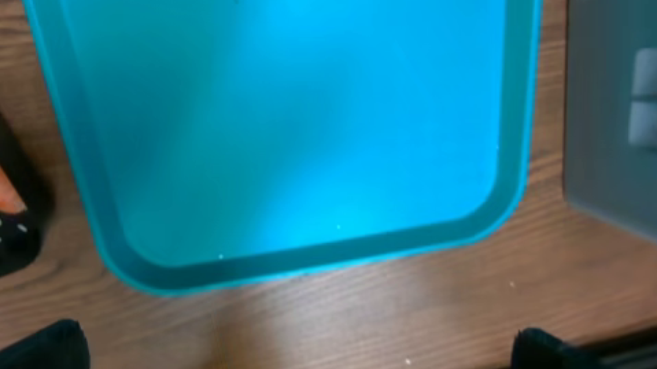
Operator: The grey dish rack located at (650, 152): how far in front of the fingers, along the direction the hand points (cm)?
Robot: ~18 centimetres
Operator: how far sideways is the grey dish rack located at (650, 152) from the tool tip
I need it in cm.
Robot: right: 22 centimetres
